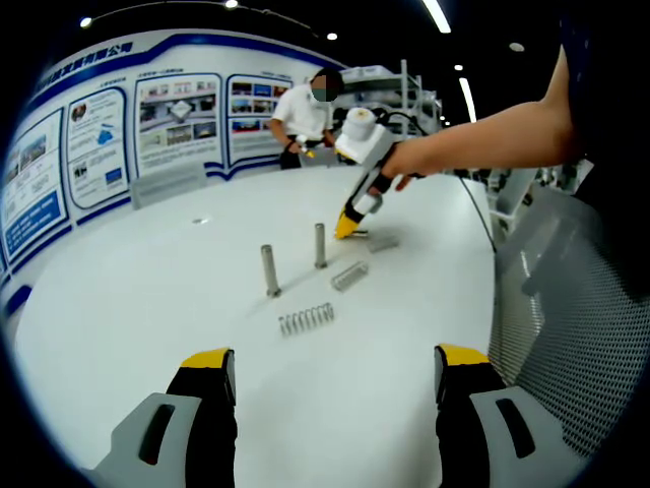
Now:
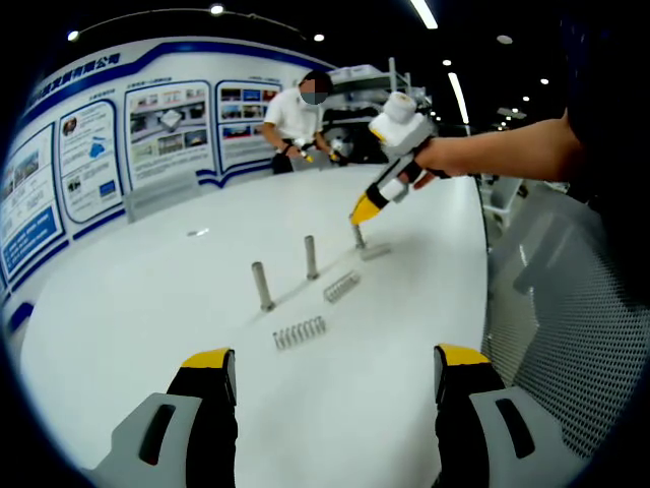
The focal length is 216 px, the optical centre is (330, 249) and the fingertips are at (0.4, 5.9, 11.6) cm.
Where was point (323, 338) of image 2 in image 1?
[329, 326]
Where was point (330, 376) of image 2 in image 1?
[336, 365]
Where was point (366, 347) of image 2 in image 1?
[373, 337]
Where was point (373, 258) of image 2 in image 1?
[380, 250]
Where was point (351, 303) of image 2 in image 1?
[358, 294]
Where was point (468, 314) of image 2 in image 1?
[475, 309]
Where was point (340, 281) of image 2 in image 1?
[349, 270]
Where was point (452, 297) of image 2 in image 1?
[459, 292]
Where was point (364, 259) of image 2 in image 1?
[371, 251]
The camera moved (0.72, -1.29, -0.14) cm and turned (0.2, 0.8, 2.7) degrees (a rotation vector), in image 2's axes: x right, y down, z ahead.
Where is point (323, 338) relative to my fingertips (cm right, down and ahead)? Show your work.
Same point in image 1: (329, 326)
Lens distortion: too large to triangulate
Estimated depth ≈ 19.5 cm
Right of the camera ≈ -0.7 cm
Down from the camera ≈ 8.5 cm
From the fingertips = (right, down, depth) - fingertips = (-0.7, 8.5, 19.5) - (0.4, 5.9, 11.6) = (-1.1, 2.6, 7.9) cm
Between the fingers? no
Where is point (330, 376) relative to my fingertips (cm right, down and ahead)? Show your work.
Same point in image 1: (336, 365)
Lens distortion: too large to triangulate
Estimated depth ≈ 15.6 cm
Right of the camera ≈ 0.0 cm
Down from the camera ≈ 10.4 cm
From the fingertips = (right, down, depth) - fingertips = (0.0, 10.4, 15.6) - (0.4, 5.9, 11.6) = (-0.4, 4.5, 4.0) cm
Between the fingers? no
